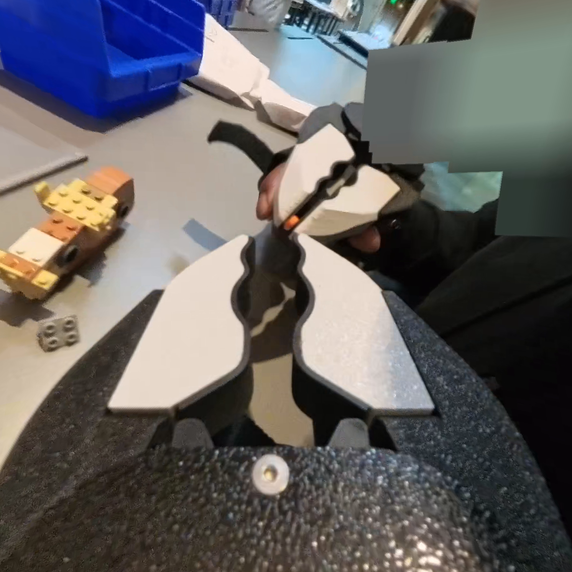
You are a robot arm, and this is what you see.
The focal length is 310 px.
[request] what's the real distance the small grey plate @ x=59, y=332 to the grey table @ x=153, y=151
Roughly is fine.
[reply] around 9 inches
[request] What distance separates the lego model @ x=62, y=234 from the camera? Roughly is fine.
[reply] around 6 inches
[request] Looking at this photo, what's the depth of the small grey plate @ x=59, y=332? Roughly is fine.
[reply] around 6 inches
